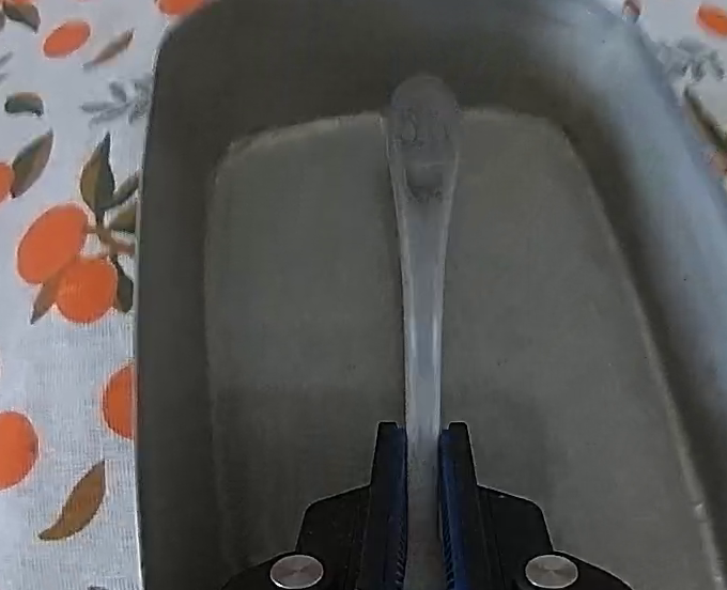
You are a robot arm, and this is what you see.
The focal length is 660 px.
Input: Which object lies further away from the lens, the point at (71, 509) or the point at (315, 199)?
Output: the point at (315, 199)
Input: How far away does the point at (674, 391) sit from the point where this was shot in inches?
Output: approximately 6.2 inches
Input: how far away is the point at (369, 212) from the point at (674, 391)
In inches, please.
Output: approximately 3.8 inches
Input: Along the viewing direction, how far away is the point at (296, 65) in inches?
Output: approximately 7.1 inches
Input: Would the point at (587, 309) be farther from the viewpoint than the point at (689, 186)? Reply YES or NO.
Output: YES
